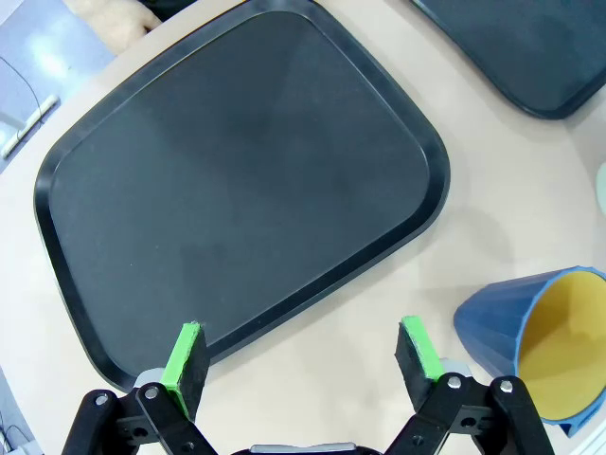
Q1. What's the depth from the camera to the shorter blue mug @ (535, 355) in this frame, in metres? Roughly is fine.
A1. about 0.18m

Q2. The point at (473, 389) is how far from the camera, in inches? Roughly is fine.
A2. about 4in

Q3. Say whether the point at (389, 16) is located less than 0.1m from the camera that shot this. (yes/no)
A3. no

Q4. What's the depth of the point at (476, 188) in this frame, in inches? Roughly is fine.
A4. about 10in

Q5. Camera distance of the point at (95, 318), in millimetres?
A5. about 265mm

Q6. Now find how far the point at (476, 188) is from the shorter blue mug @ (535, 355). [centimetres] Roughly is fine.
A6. about 14cm

